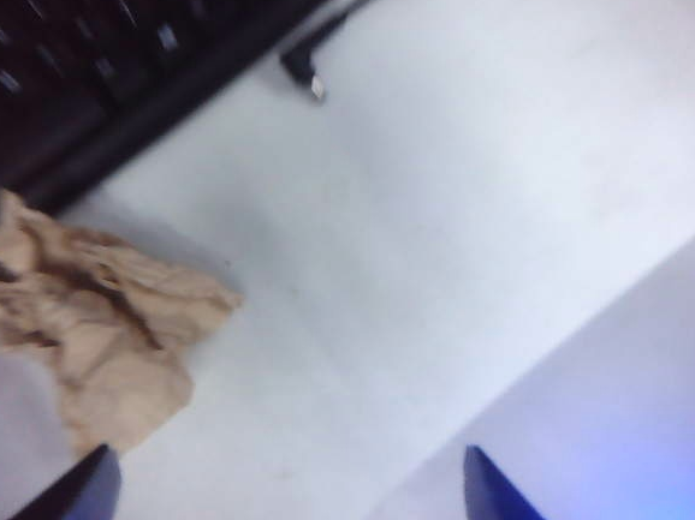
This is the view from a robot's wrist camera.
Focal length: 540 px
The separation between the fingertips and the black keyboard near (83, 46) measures 197 millimetres.
